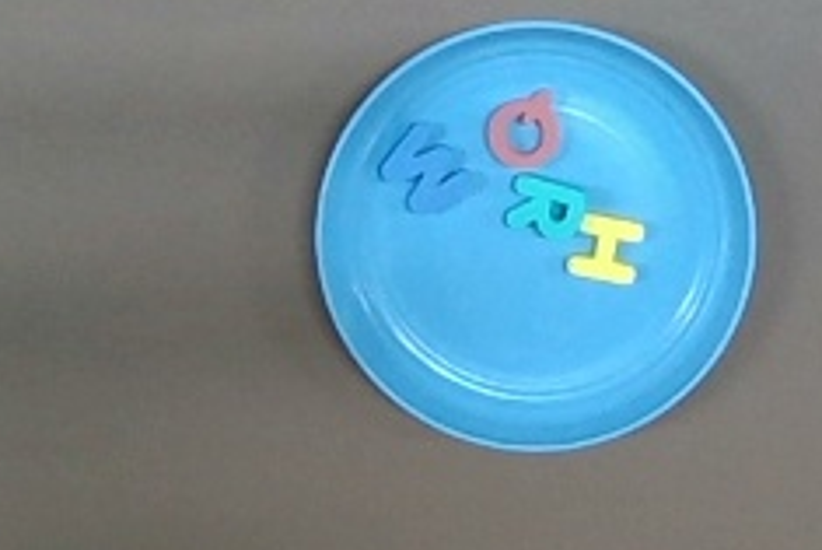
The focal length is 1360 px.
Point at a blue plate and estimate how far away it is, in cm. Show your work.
Position in the image: (533, 197)
Edges: (316, 236), (753, 236)
Size in pixels = 753 - 316 = 437 px
Physical size: about 19.6 cm
Depth = focal length * physical size / size in pixels = 1360 * 19.6 / 437 = 61.0 cm
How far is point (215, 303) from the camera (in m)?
0.631
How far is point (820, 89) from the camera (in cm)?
62.0
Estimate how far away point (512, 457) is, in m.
0.645
